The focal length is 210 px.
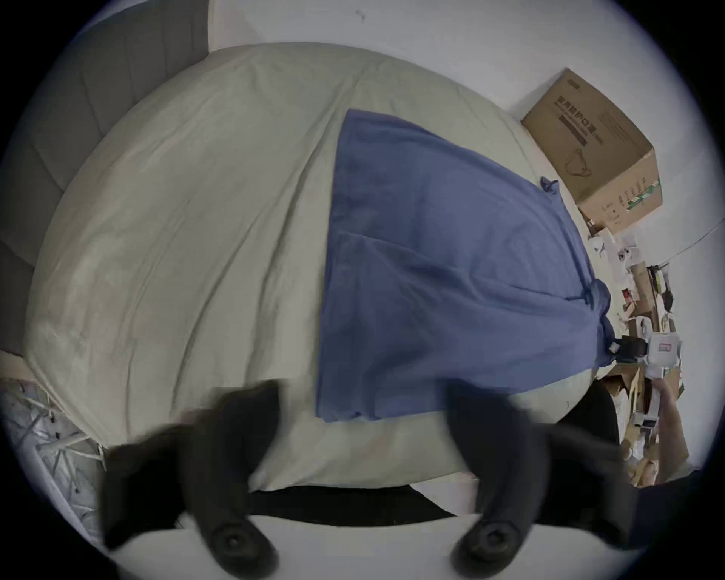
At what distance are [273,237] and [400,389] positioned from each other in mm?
160

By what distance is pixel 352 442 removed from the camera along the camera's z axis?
135mm

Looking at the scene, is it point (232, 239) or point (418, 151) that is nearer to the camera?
point (232, 239)

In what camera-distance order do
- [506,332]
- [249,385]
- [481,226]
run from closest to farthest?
[249,385] → [506,332] → [481,226]

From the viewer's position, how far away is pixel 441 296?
189mm

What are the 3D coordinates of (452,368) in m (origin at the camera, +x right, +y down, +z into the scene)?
(0.079, 0.068, 0.172)

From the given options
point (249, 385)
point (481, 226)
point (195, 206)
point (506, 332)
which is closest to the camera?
point (249, 385)

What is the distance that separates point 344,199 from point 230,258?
0.380ft

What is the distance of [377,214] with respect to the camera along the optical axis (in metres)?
0.196

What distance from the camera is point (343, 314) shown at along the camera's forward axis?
0.162 m

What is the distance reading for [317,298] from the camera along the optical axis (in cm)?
16.0

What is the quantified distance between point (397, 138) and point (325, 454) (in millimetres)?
368

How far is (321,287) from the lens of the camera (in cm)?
16.3

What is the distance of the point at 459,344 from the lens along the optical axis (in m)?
0.181

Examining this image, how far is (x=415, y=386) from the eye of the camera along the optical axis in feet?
0.524

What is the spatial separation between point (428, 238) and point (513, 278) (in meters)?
0.127

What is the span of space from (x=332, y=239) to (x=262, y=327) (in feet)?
0.297

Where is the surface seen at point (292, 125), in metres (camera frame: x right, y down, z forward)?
(-0.091, -0.213, 0.214)

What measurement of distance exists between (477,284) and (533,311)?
4.36 inches

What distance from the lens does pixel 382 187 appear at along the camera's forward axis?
211mm

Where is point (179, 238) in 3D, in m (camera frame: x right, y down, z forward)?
(-0.163, -0.047, 0.141)

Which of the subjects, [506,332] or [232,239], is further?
[506,332]
